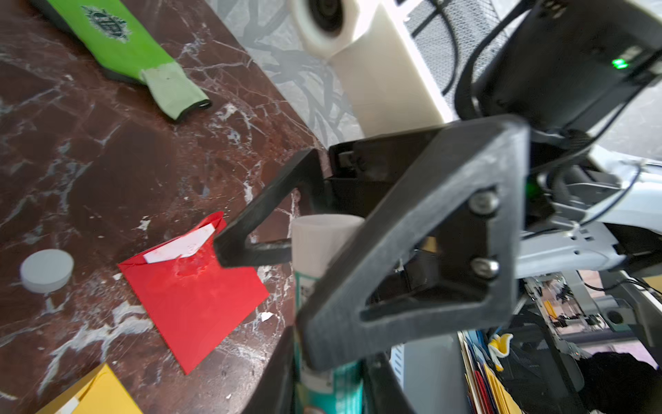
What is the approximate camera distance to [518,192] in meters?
0.070

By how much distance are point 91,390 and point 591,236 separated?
21.16 inches

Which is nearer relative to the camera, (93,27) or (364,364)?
(364,364)

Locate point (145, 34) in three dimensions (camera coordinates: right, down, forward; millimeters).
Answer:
(-251, -219, 316)

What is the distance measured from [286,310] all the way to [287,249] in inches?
7.85

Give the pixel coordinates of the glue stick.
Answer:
(324, 236)

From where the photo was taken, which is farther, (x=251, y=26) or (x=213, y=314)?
(x=251, y=26)

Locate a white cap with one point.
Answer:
[47,270]

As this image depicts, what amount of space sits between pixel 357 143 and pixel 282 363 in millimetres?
99

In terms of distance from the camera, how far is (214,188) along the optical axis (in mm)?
309

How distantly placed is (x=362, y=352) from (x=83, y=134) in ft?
1.052

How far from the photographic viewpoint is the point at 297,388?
64 millimetres

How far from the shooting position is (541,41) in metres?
0.114

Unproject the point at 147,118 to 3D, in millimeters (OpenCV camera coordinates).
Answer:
(-223, -101, 284)

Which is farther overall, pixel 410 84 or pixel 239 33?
pixel 239 33

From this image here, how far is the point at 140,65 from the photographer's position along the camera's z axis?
28.8 cm

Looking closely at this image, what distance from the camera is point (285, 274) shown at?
0.330 meters

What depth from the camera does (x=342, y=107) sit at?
0.606 m

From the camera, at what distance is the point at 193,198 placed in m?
0.281
